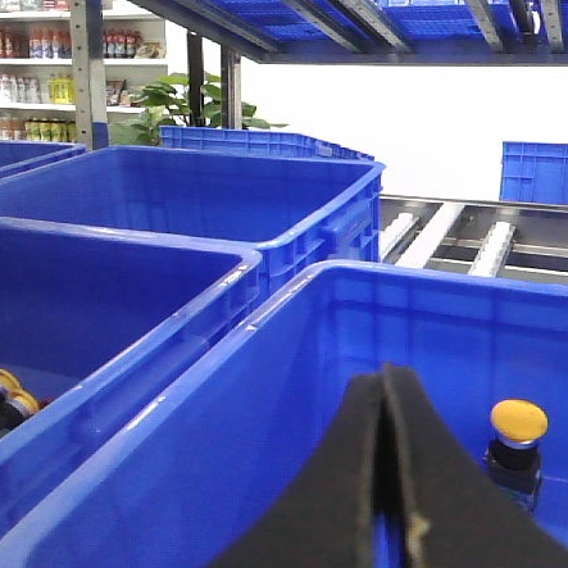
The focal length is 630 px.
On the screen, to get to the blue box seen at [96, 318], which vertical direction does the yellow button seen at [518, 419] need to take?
up
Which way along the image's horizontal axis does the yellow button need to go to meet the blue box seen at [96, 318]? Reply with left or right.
left
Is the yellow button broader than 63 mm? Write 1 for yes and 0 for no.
0
